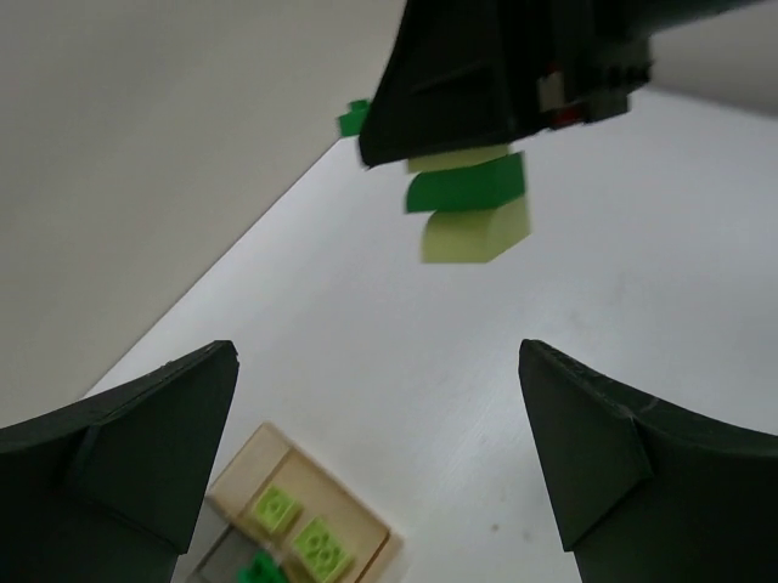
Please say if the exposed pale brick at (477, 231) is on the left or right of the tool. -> right
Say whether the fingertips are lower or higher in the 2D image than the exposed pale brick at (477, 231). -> lower
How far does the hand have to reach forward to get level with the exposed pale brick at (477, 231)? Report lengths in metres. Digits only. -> 0.063
